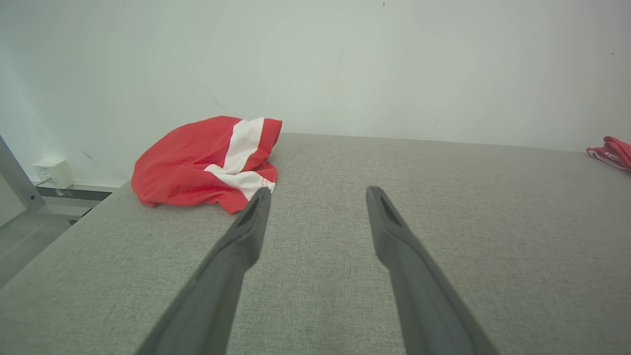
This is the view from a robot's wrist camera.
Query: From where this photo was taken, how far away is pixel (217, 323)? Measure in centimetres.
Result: 6.0
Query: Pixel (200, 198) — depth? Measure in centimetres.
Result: 26.7
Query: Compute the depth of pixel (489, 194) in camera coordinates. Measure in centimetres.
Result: 30.3
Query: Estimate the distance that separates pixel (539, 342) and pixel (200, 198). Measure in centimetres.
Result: 33.1
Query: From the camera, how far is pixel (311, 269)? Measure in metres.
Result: 0.215
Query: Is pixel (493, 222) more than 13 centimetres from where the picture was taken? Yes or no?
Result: Yes
